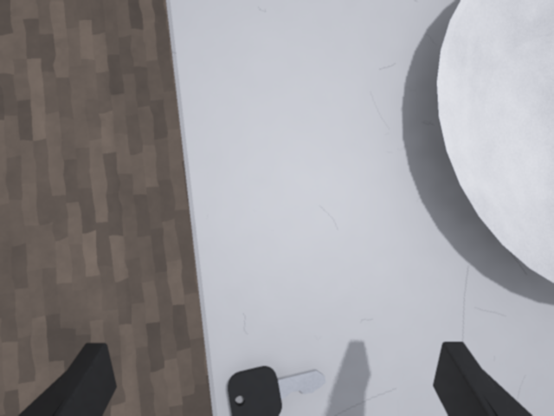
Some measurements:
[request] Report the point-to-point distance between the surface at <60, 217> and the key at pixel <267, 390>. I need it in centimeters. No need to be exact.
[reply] 101
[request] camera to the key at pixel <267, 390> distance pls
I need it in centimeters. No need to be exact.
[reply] 14
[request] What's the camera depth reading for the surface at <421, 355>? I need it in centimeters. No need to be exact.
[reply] 15
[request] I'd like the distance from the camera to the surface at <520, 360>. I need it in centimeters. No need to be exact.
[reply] 16
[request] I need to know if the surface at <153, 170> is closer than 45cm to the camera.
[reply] Nope.
